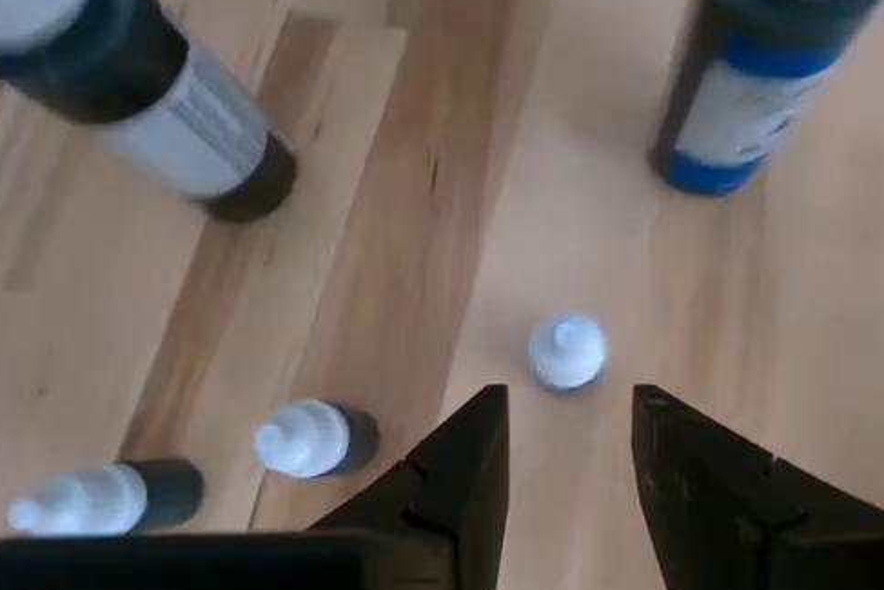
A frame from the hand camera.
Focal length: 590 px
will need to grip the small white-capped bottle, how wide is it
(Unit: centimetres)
1.7 cm

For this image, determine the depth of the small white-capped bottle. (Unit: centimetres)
12.6 cm

